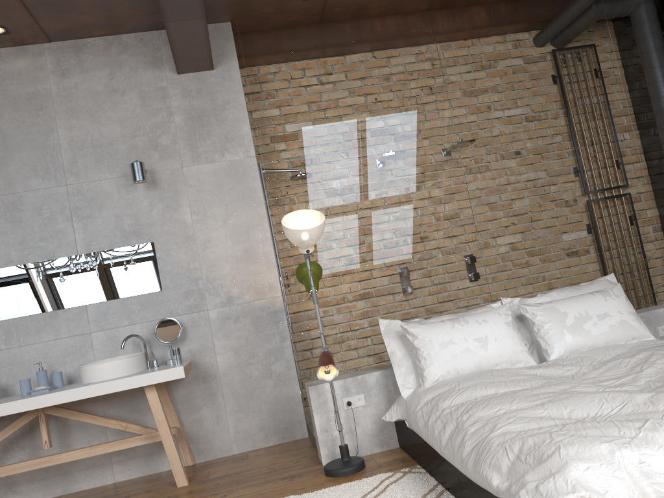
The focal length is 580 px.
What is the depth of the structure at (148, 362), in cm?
418.5
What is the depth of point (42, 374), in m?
4.001
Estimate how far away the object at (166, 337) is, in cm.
423.9
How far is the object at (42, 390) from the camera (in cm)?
390.2
